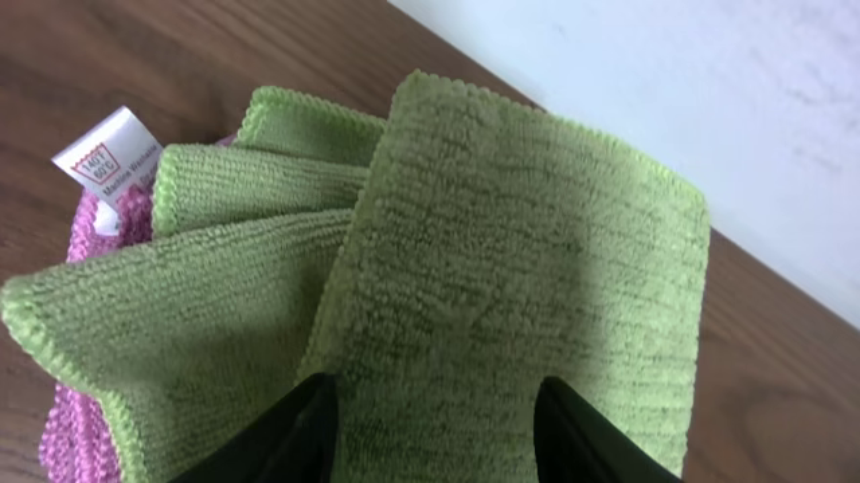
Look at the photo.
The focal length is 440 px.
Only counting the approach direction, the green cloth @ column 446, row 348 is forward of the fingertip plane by 0.6 centimeters.
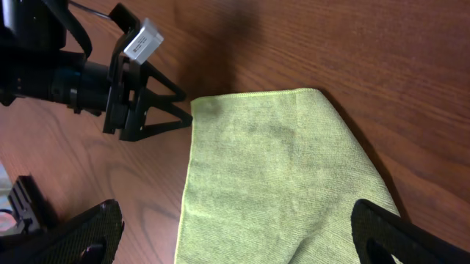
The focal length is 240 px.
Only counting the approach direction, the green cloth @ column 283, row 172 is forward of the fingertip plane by 16.8 centimeters.
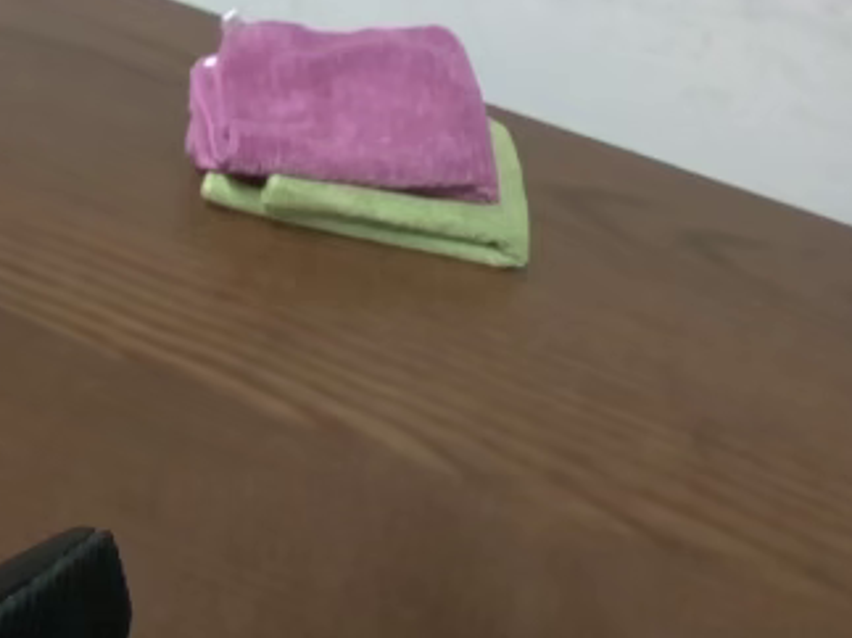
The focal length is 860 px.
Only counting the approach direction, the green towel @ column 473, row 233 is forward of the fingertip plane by 33.5 centimeters.
